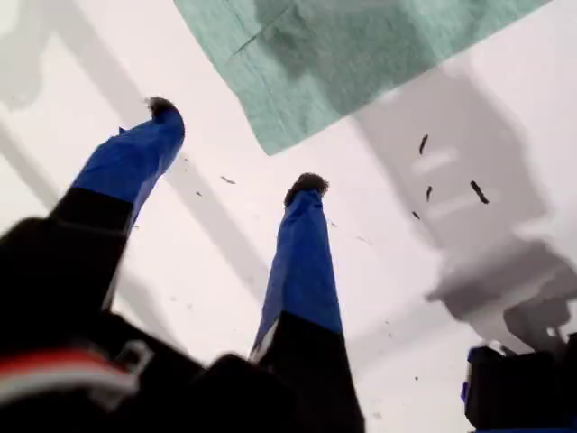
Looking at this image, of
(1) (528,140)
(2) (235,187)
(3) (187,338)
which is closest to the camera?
(1) (528,140)

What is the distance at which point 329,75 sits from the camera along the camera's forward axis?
8.88 inches

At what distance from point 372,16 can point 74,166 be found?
0.251 m

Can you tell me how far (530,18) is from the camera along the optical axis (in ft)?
0.595

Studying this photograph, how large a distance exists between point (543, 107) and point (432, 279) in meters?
0.121

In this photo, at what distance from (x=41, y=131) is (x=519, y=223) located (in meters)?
0.328

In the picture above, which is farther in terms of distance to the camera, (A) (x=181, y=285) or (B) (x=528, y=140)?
(A) (x=181, y=285)

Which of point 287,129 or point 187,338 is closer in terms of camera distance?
point 287,129

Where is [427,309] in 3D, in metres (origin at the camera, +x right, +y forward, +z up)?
(0.094, 0.294, -0.062)

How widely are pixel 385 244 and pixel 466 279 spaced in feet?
0.171

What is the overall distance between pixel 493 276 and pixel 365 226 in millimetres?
79

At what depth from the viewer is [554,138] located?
20.4 cm

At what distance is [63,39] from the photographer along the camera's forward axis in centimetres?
27.5

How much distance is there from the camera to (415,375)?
0.335 meters

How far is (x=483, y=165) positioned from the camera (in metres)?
0.224

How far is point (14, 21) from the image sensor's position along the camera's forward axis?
0.921ft

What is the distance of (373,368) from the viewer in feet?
1.138

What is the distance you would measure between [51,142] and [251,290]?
0.189 metres

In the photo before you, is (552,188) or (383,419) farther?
(383,419)

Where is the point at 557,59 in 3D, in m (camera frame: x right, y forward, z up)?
(0.113, 0.185, 0.066)

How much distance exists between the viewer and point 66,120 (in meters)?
0.316

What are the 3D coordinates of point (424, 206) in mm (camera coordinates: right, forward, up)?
(78, 250, 6)

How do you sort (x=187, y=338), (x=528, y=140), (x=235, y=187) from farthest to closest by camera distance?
(x=187, y=338) > (x=235, y=187) > (x=528, y=140)
